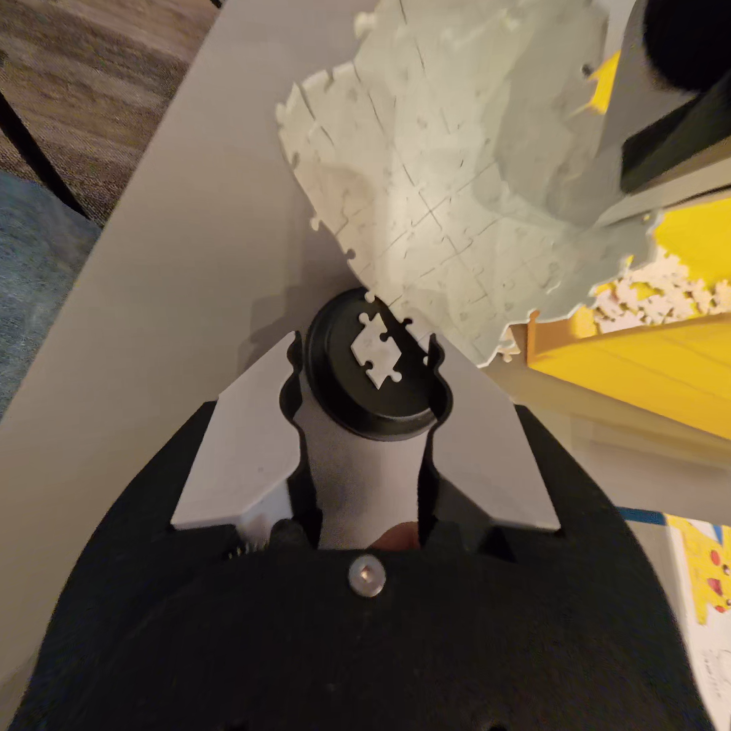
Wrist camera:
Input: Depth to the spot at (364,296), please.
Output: 17.4 cm or so.
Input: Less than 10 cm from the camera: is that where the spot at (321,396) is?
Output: no
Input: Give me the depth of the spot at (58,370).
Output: 12.8 cm.
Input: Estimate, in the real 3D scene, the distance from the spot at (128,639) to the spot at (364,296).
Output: ~15.6 cm
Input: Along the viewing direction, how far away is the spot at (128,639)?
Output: That's 4.3 cm.
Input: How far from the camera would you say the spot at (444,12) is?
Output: Somewhere near 10.0 cm.
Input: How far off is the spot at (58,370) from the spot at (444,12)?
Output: Around 19.5 cm, point to point.
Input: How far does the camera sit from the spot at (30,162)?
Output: Roughly 49.1 cm.
